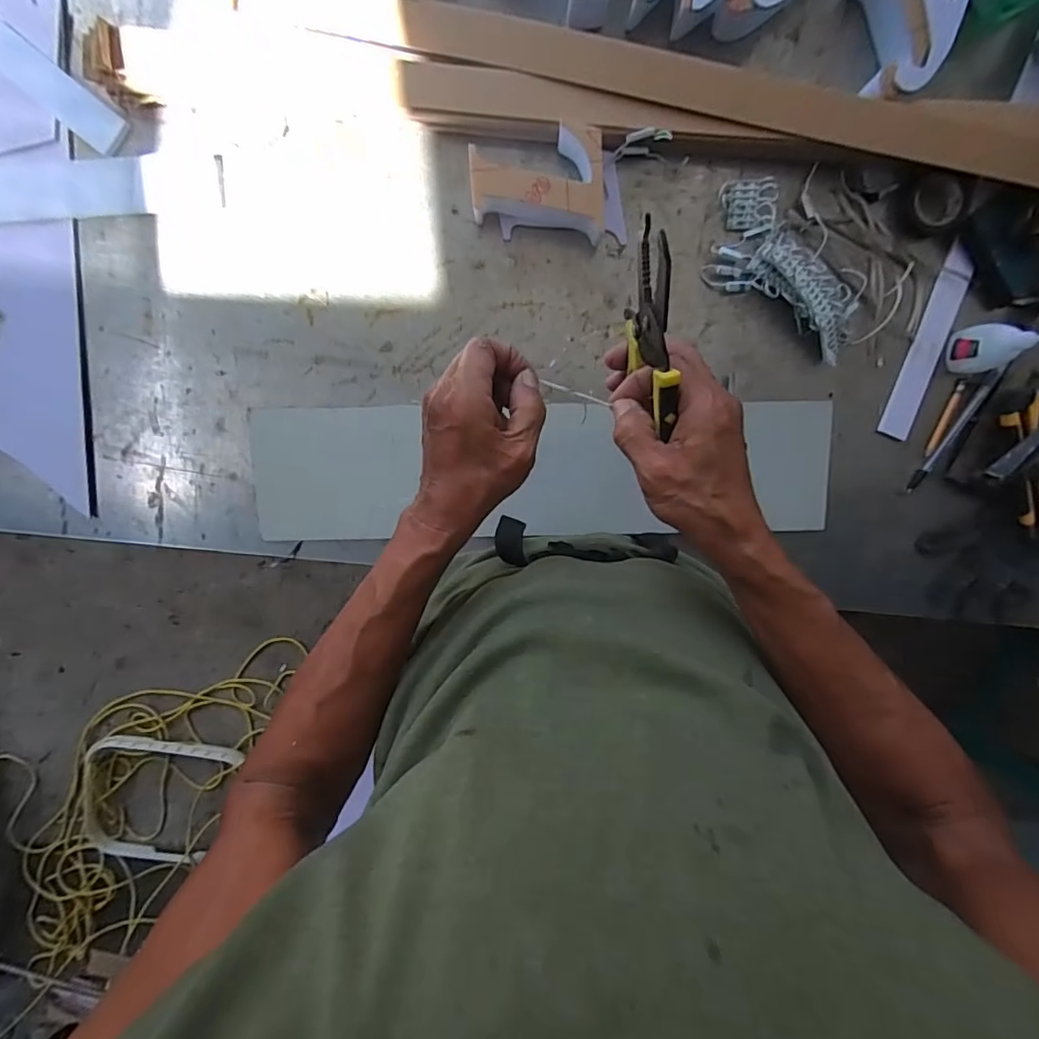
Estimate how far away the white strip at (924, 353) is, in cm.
56.1
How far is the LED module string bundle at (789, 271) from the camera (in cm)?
53.5
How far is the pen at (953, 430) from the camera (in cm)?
57.0
